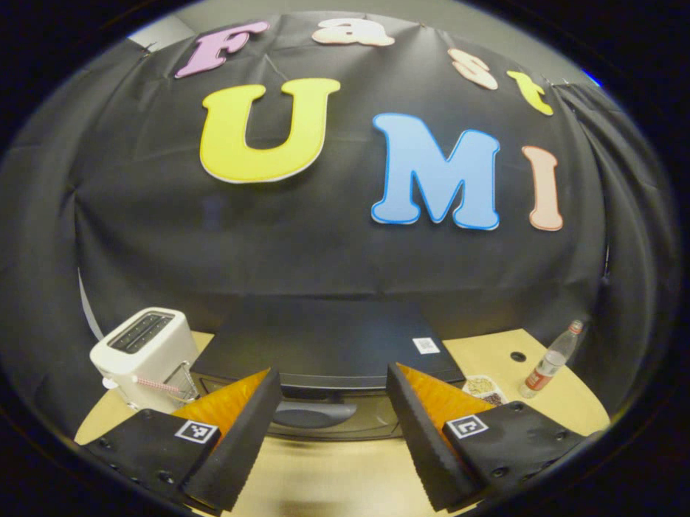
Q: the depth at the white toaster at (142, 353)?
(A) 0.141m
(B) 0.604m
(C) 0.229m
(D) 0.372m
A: C
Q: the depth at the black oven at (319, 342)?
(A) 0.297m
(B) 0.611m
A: A
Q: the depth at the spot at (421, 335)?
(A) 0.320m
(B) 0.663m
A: A
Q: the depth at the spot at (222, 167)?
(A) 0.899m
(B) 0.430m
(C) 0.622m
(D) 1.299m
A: B
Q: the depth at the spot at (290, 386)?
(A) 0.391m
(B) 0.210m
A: B
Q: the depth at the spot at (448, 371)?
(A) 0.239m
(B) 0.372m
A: A
